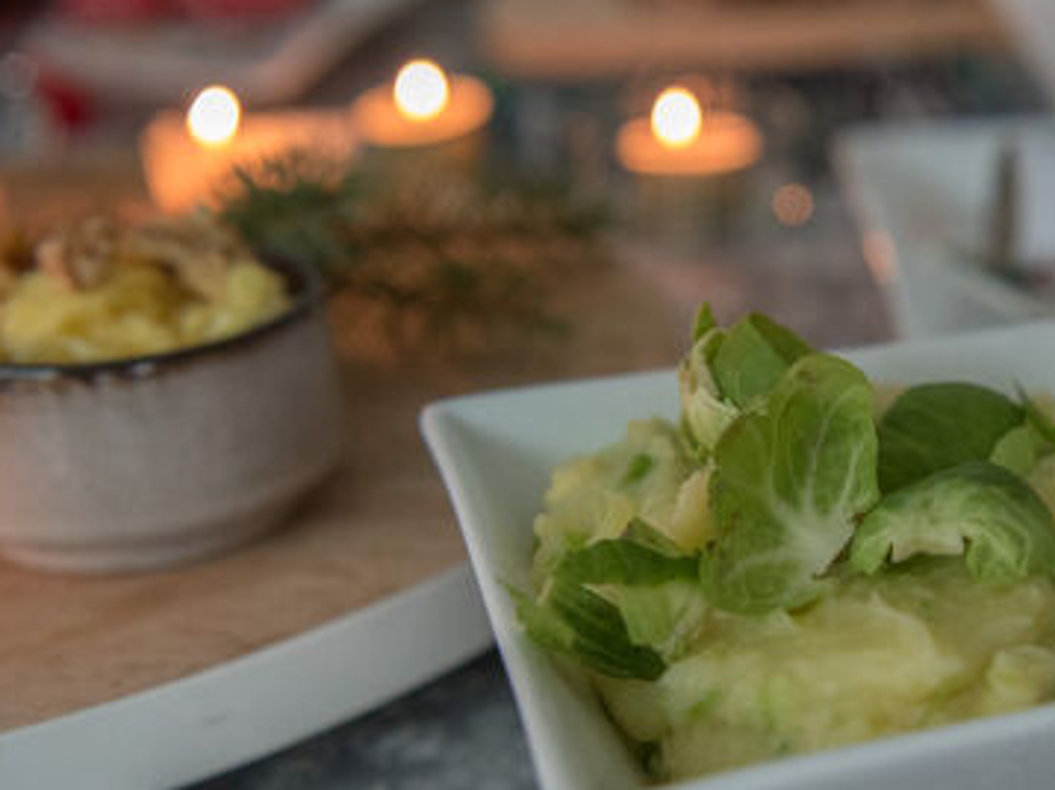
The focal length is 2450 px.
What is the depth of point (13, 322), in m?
0.488
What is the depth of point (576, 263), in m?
0.638
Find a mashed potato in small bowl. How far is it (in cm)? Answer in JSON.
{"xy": [119, 393], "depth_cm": 47.5}
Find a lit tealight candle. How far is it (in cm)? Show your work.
Location: (228, 145)
Edge pixels: (142, 160), (346, 125)
Size in the image = √((346 − 142)² + (160 − 125)²) = 207 px
Actual size ≈ 5.9 cm
Depth = focal length × actual size ÷ size in the image = 2450 × 5.9 ÷ 207 = 69.8 cm
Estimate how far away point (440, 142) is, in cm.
74.2
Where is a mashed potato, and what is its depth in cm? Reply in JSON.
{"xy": [894, 614], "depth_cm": 39.5}
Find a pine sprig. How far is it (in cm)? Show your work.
Location: (419, 240)
Edge pixels: (219, 210), (582, 246)
Size in the image = √((582 − 219)² + (246 − 210)²) = 365 px
Actual size ≈ 8.9 cm
Depth = focal length × actual size ÷ size in the image = 2450 × 8.9 ÷ 365 = 59.7 cm
